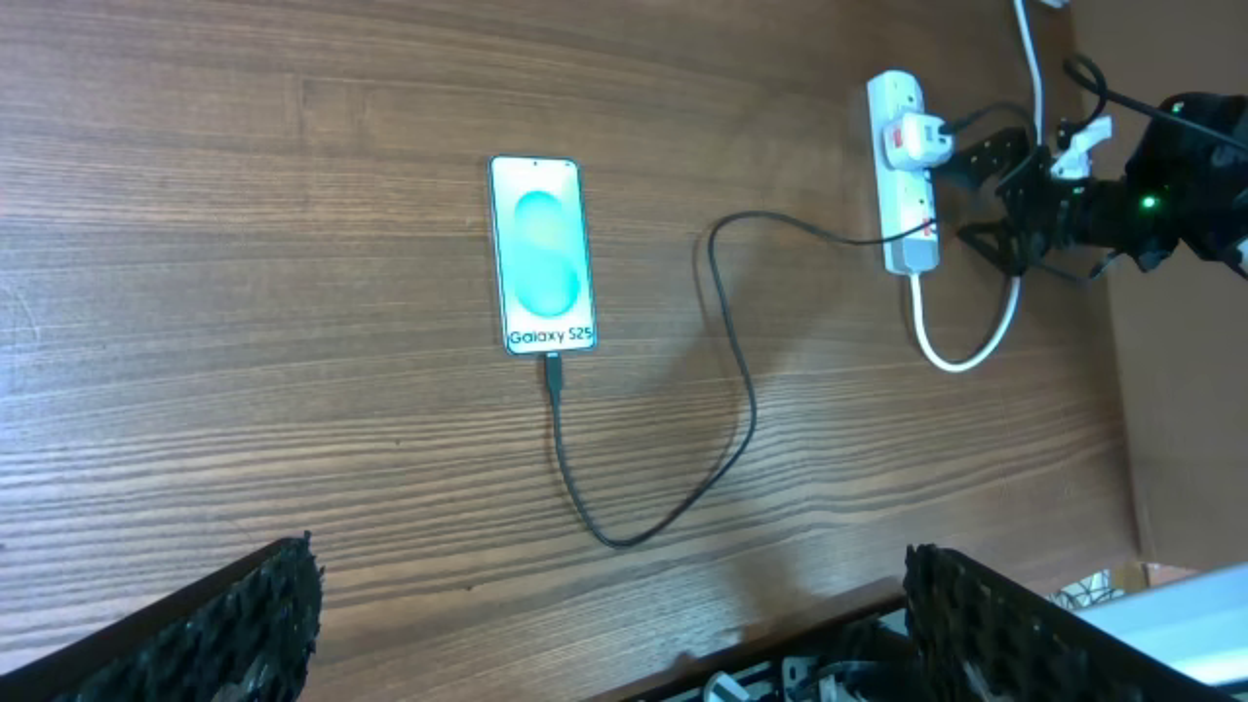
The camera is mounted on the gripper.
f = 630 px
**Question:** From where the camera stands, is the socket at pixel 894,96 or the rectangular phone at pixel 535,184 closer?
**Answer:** The rectangular phone

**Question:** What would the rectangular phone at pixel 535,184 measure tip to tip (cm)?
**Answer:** 14 centimeters

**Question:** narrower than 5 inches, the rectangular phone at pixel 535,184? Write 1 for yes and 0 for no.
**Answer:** 1

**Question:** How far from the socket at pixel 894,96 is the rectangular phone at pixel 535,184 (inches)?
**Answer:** 16 inches

